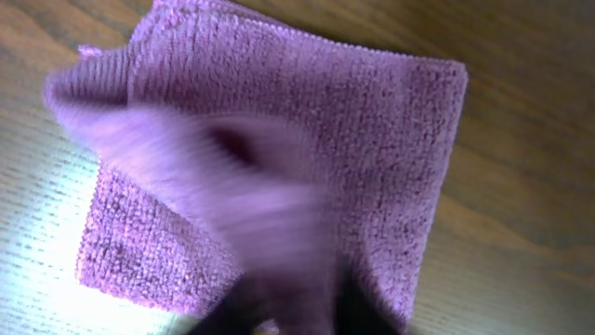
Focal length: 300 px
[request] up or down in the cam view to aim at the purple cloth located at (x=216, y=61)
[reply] Up
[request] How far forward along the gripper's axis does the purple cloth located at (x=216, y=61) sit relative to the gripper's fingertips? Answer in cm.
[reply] 7.1 centimeters
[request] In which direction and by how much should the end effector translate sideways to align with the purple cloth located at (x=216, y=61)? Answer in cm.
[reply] Left: 3.6 centimeters
